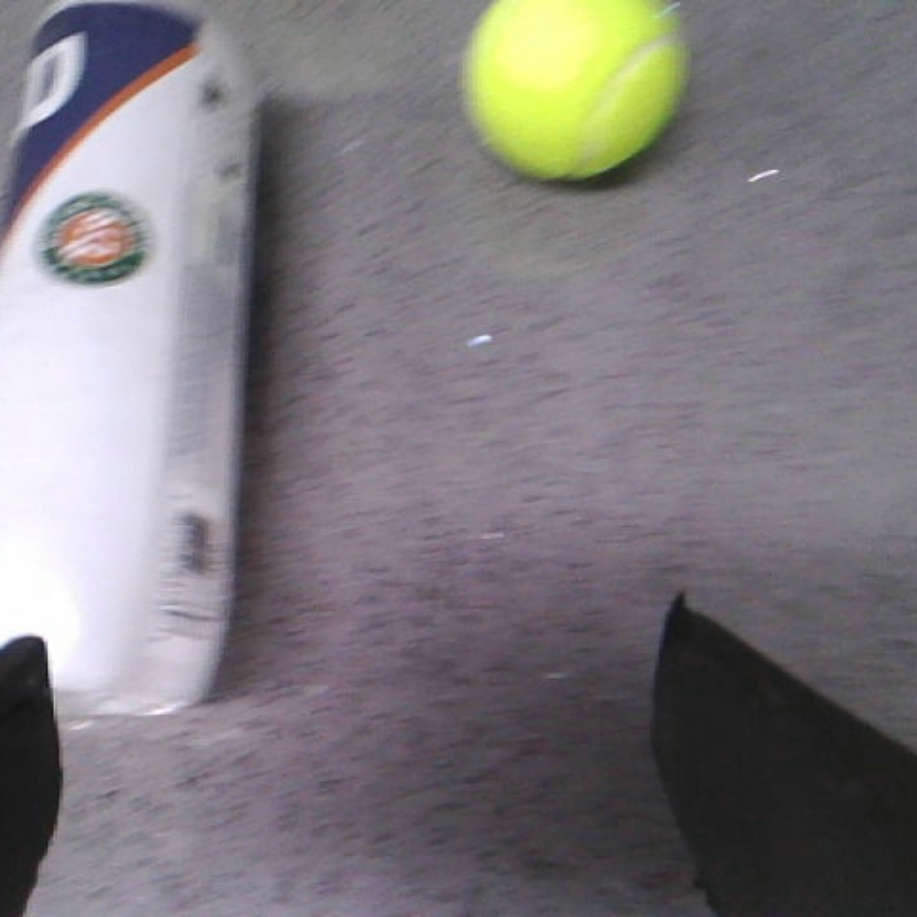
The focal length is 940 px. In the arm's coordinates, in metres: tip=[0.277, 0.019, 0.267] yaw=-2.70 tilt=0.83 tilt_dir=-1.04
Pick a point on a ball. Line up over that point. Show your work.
Ball: at (570, 81)
Spot straight below the gripper: (418, 811)
Error right in the image: about 0.060 m
Error up in the image: about 0.203 m
Image right, in the arm's axes = (cos(yaw), sin(yaw)) = (cos(-2.70), sin(-2.70)) = (-0.904, -0.427)
Image up, in the arm's axes = (-sin(yaw), cos(yaw)) = (0.427, -0.904)
Move = error right * image right + error up * image up = 0.060 * (-0.904, -0.427) + 0.203 * (0.427, -0.904) = (0.032, -0.209) m
New position = tip + move = (0.277, 0.019) + (0.032, -0.209) = (0.309, -0.190) m
Length of the move = sqrt(0.032^2 + (-0.209)^2) = 0.211 m
Lined up already (within 0.02 m)? 0.211 >= 0.02, so no
